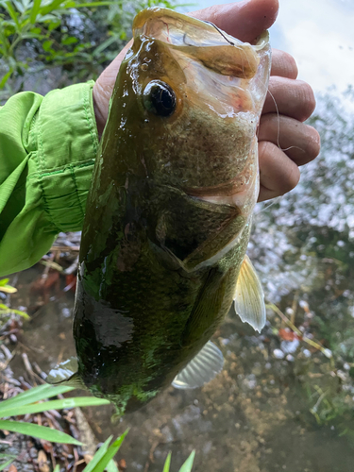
1. Give the depth of the jacket cuff relative to the camera. Give it in cm.
24.2
